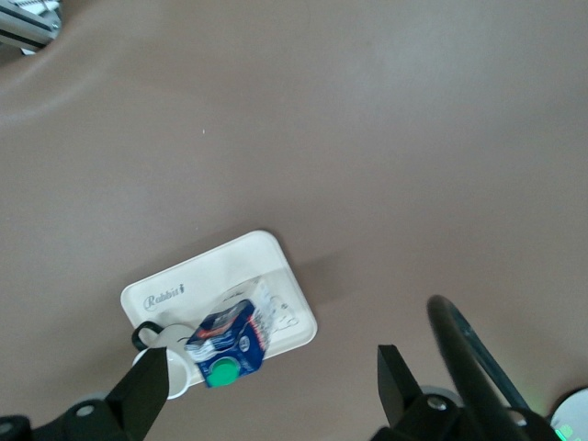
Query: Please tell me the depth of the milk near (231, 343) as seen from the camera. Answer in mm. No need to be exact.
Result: 408 mm
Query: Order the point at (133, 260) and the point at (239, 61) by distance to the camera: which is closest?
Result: The point at (239, 61)
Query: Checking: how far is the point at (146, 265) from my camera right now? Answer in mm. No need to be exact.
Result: 624 mm
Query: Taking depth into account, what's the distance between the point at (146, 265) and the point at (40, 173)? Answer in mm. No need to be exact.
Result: 236 mm
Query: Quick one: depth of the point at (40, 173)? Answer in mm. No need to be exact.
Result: 603 mm
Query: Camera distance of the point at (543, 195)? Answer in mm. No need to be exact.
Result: 545 mm
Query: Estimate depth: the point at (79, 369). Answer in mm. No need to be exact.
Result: 685 mm
